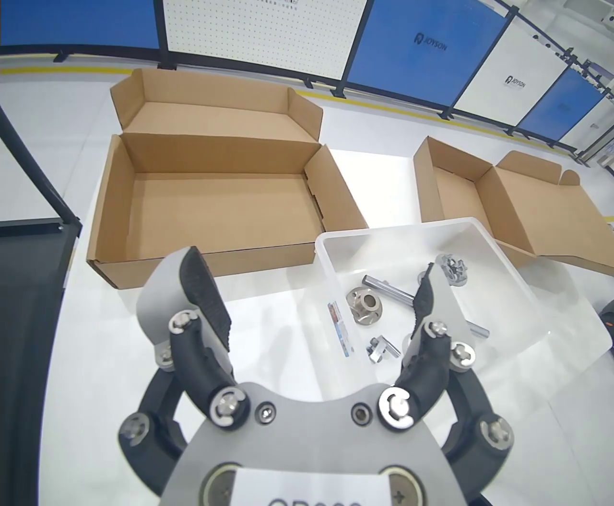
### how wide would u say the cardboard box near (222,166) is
0.334 m

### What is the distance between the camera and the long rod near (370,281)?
0.352 m

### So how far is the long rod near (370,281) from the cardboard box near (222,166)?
0.317 m

